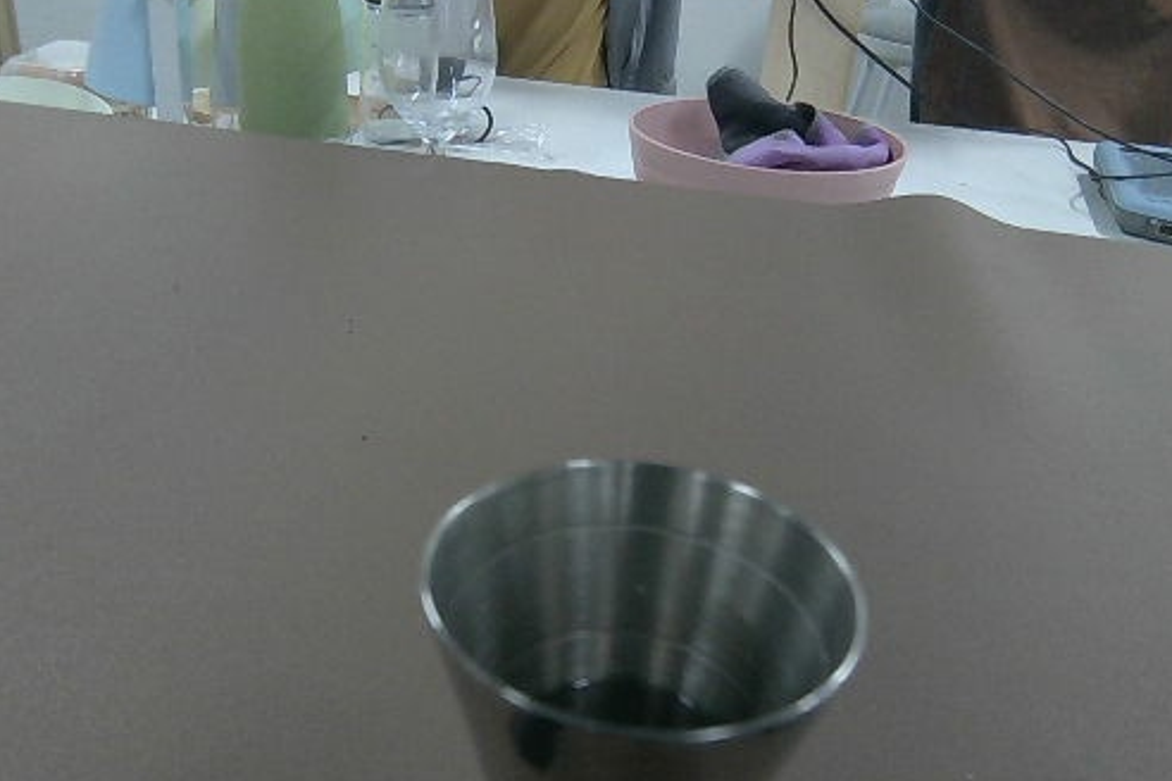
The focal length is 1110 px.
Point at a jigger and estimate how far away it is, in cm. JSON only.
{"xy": [646, 627], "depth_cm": 14.1}
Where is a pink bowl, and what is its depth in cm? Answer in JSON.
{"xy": [689, 165], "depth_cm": 70.9}
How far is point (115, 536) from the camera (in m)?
0.31
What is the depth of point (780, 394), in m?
0.41
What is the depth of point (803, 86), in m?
1.16
